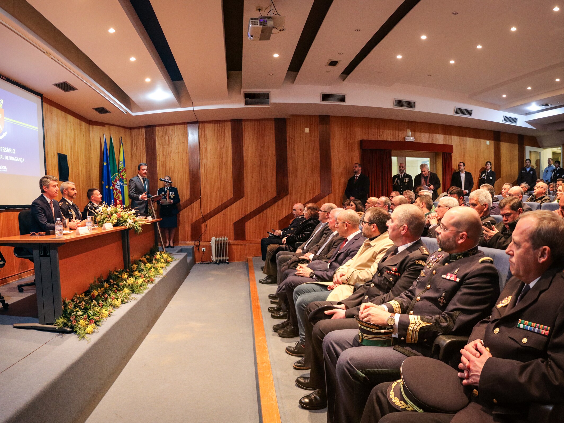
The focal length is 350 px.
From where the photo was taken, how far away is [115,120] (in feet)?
22.6

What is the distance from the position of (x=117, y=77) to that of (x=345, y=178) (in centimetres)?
485

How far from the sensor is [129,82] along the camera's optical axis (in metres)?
5.43

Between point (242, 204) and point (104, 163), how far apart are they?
113 inches

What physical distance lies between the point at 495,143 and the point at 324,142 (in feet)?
18.0

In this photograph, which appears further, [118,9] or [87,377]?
[118,9]

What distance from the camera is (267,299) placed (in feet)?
13.7

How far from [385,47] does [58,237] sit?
500 cm

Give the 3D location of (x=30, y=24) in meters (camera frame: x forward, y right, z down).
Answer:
(3.78, -2.78, -2.07)

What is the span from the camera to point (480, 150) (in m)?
9.64

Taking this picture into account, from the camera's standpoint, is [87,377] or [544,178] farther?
[544,178]

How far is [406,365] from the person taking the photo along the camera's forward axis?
1409 mm

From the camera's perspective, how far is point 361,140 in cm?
785

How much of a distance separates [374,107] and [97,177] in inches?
225

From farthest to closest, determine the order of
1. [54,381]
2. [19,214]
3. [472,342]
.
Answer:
[19,214] > [54,381] > [472,342]

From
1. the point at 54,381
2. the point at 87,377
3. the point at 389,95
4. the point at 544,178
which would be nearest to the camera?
the point at 54,381

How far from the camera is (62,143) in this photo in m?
5.80

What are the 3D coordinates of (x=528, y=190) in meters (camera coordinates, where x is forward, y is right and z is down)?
(9.25, 6.28, -0.54)

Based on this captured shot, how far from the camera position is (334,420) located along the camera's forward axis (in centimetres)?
171

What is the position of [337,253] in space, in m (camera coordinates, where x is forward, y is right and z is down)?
(3.15, 0.49, 0.37)

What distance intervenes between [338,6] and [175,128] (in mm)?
4590

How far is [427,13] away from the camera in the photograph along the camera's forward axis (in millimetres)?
4415

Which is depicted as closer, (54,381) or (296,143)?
(54,381)
